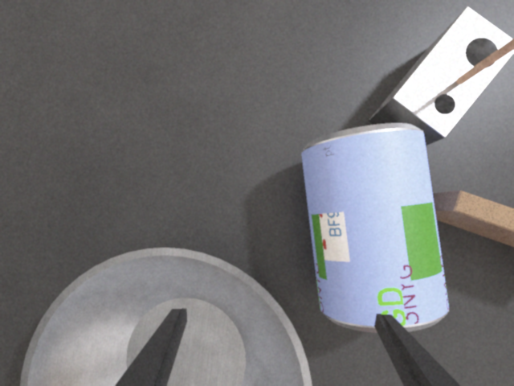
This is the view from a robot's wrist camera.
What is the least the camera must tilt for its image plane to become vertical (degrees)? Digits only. 86
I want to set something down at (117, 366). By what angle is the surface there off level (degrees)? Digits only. 42
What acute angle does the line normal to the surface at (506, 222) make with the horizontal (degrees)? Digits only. 89
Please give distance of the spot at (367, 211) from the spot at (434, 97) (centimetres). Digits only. 8.7
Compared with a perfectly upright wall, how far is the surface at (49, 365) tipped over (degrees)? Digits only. 30
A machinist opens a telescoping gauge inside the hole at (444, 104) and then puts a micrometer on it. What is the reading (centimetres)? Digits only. 1.3
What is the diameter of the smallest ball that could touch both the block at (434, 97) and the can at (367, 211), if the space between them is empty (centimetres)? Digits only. 0.5
